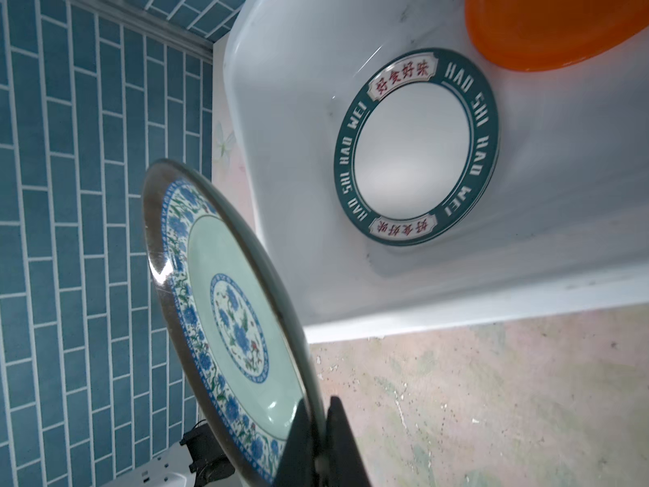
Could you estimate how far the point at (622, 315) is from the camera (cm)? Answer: 20.6 cm
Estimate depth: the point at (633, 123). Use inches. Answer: 7.8 in
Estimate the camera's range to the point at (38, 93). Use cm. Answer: 48.2 cm
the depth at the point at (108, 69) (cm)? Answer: 54.7 cm
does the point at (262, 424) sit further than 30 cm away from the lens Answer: no
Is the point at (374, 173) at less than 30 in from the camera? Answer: yes
